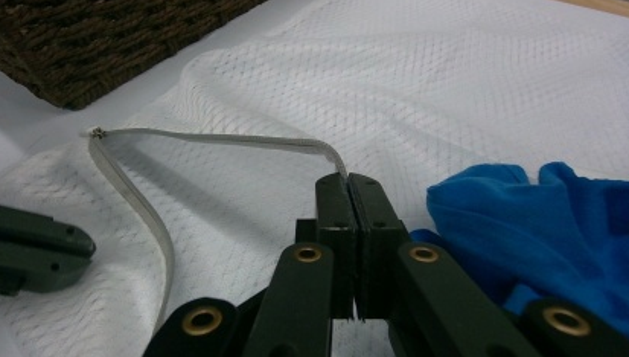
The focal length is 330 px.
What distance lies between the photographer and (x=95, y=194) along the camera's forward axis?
165 millimetres

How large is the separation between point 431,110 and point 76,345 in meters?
0.208

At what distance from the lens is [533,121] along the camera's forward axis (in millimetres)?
197

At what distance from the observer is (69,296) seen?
135 millimetres

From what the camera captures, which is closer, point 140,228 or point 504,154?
point 140,228

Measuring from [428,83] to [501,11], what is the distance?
0.130 metres

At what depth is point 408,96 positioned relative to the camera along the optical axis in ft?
0.690

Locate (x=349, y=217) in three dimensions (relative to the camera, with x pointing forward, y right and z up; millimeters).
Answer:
(85, 9, -10)

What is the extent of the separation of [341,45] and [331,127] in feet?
0.272

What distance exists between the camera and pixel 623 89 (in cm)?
21.5

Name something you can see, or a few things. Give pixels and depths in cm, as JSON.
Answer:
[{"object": "zipper", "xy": [213, 139], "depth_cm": 18.8}]

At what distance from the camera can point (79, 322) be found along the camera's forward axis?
12.9 cm

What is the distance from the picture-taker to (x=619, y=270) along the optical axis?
9.0 cm

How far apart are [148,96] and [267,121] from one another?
8.9cm

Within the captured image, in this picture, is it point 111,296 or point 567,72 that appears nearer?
point 111,296

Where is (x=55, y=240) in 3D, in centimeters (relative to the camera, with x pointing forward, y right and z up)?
(11.3, -8.9, -2.1)

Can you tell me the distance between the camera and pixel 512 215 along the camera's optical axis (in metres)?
0.093

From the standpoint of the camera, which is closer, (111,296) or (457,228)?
(457,228)
